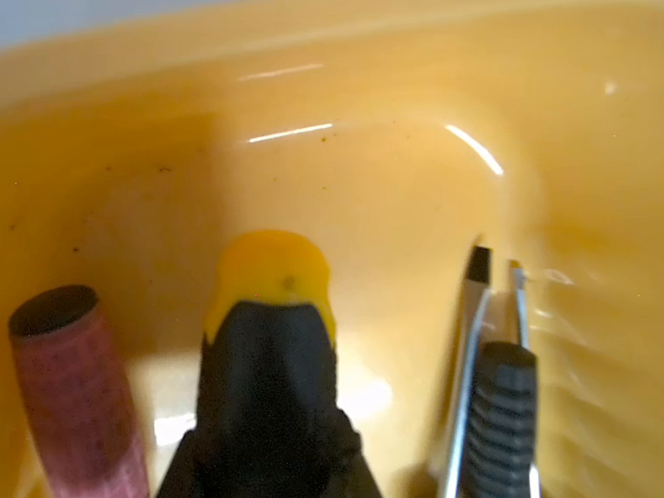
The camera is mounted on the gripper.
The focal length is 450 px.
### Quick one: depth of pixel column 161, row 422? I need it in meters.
0.121

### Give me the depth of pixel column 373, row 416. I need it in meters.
0.141

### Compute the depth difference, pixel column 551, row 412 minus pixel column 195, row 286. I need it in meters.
0.039

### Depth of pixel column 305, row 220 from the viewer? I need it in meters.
0.121

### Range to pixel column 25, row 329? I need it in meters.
0.088

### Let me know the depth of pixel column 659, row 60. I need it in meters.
0.077

